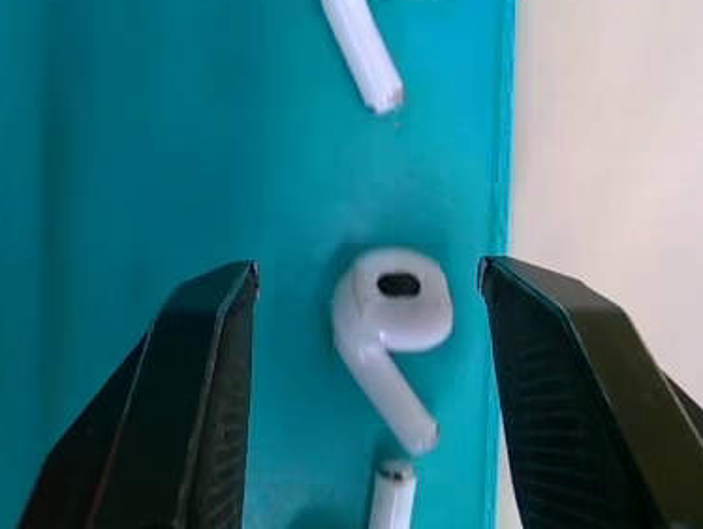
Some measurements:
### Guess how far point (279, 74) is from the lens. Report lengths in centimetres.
Point (279, 74) sits about 12.3cm away.

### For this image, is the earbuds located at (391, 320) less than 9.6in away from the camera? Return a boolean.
True

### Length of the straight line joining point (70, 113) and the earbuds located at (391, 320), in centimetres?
The distance is about 6.0cm.

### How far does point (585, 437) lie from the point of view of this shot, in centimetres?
6.9cm.

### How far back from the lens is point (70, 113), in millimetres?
It's about 114mm away.

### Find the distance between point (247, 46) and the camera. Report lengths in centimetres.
Approximately 12.1cm.

